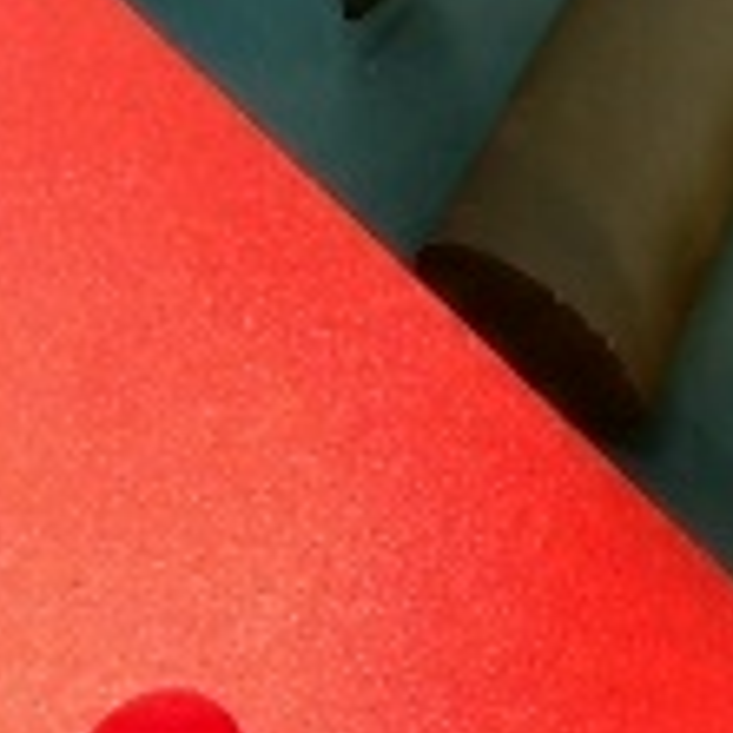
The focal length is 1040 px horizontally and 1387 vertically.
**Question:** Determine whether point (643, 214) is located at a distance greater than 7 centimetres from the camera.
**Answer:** Yep.

